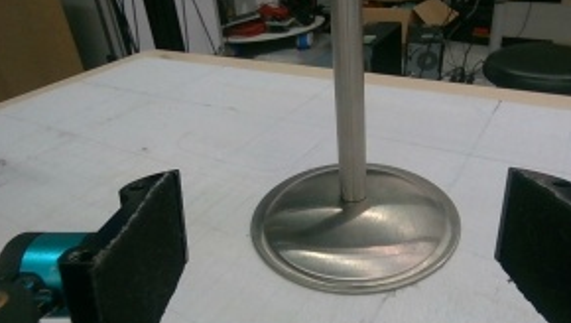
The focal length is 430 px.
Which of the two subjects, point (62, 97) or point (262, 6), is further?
point (262, 6)

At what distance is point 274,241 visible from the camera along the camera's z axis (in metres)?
0.288

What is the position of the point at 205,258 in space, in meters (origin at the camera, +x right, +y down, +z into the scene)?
(-0.054, 0.066, 0.288)

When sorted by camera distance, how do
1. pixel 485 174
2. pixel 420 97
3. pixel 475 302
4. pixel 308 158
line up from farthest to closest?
pixel 420 97 > pixel 308 158 > pixel 485 174 > pixel 475 302

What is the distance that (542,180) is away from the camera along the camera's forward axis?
0.289 feet

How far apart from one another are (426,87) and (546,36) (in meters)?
1.590

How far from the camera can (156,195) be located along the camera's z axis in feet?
0.290

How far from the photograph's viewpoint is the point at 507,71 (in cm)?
109.4

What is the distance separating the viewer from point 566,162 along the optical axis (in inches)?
13.38

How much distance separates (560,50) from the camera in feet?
3.816

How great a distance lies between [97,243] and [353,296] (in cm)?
19.9

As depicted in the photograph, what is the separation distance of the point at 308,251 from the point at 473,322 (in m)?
0.105

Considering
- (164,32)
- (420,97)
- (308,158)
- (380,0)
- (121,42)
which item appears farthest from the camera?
(380,0)

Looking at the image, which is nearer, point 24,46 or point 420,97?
point 420,97

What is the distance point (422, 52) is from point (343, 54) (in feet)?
5.430

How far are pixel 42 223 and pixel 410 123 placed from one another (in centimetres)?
34.6

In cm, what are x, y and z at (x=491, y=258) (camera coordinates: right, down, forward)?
(12.7, 6.0, 25.7)

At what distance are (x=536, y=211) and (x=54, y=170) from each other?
1.447 feet

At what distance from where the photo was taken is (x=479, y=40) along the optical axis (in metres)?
2.560

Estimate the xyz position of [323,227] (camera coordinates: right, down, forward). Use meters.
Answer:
(0.026, 0.045, 0.290)

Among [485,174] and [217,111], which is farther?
[217,111]

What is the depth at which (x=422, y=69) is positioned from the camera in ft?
5.941

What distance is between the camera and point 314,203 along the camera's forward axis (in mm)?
314
